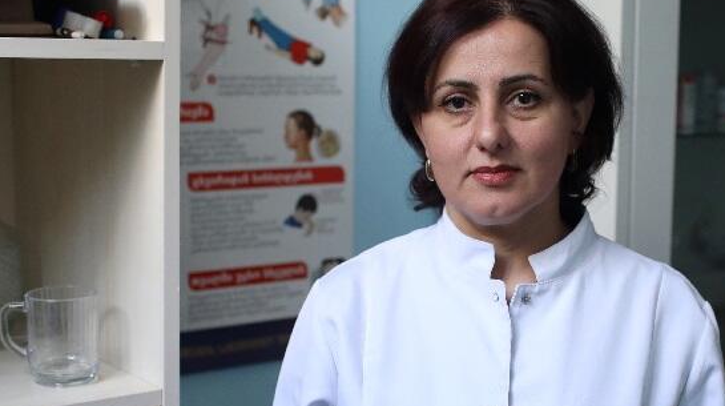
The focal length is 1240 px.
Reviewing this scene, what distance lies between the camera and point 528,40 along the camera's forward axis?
51.3 inches

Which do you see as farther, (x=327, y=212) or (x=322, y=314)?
(x=327, y=212)

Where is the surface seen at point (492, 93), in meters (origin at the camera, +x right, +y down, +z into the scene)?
(0.14, -0.11, 1.29)

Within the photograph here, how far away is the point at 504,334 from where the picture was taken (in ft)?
4.35

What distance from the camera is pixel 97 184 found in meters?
1.51

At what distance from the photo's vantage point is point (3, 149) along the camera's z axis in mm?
1664

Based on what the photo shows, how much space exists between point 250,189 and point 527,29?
0.73 meters

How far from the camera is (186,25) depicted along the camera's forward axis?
1850mm

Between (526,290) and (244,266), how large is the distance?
69cm

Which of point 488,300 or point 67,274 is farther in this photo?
point 67,274

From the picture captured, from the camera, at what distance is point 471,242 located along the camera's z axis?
1361mm

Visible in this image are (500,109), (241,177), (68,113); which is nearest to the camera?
(500,109)

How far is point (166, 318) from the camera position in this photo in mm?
1392

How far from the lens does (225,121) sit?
1.89m

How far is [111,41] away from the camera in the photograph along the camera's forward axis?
1306 mm

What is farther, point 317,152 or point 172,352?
point 317,152

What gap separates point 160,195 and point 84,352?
0.70 ft

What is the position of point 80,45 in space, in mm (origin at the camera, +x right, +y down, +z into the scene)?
(-282, -157, 1289)

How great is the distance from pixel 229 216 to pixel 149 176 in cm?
52

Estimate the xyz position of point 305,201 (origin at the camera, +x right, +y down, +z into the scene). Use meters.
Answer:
(-0.09, 0.00, 1.99)

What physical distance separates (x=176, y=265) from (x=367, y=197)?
28.5 inches

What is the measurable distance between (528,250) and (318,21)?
2.39ft

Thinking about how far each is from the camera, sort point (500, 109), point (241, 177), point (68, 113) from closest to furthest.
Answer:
1. point (500, 109)
2. point (68, 113)
3. point (241, 177)
